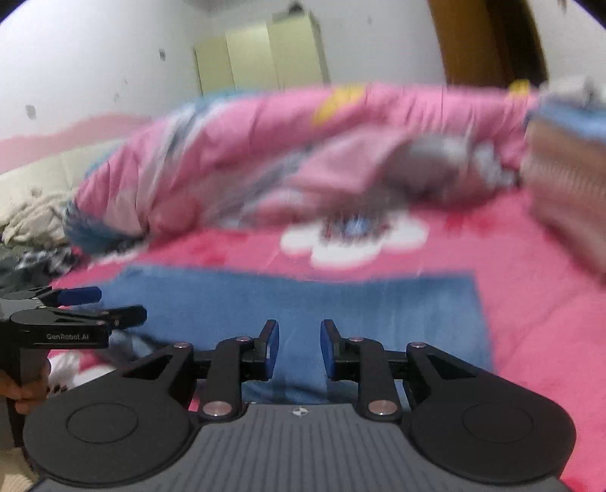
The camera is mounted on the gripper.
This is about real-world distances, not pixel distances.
The distance separating the spot at pixel (203,315) and the spot at pixel (404,180) is roughly 16.2 inches.
The distance separating the spot at pixel (179,162) and the spot at pixel (234,175) is roughly 4.8 inches.
Of the spot at pixel (203,29) and the spot at pixel (320,299), the shallower in depth is the spot at pixel (320,299).
The distance from the spot at pixel (203,29) to the spot at pixel (320,299) is 117.8 inches.
The camera is separated from the spot at pixel (203,315) by 10.8 inches.
The spot at pixel (404,180) lies at roughly 19.0 inches from the camera.
The estimated depth of the spot at pixel (234,175) from the camera is 21.9 inches.
Comparing the spot at pixel (505,301) with the spot at pixel (179,162), the nearer to the camera is the spot at pixel (505,301).
